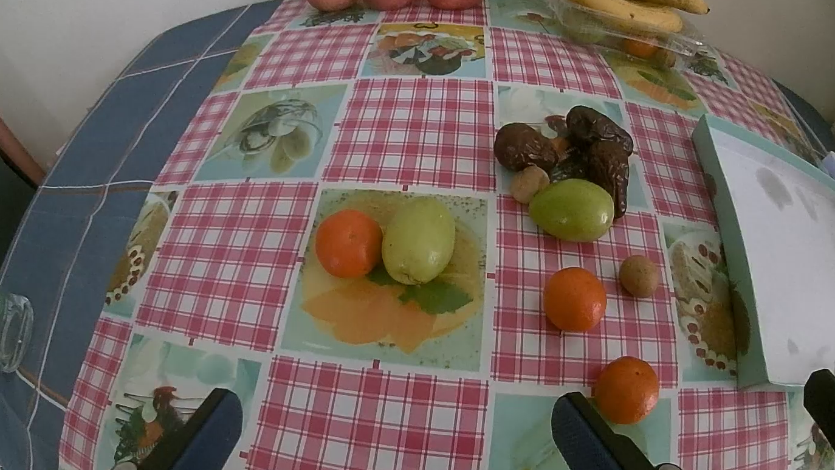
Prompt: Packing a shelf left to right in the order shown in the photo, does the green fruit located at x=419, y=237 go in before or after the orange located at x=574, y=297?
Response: Before

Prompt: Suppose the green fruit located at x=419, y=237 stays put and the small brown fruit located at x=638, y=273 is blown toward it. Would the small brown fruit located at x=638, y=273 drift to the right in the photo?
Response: No

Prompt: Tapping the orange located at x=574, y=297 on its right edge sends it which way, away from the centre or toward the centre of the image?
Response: Toward the centre

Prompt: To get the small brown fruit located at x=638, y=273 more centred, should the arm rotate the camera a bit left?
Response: No

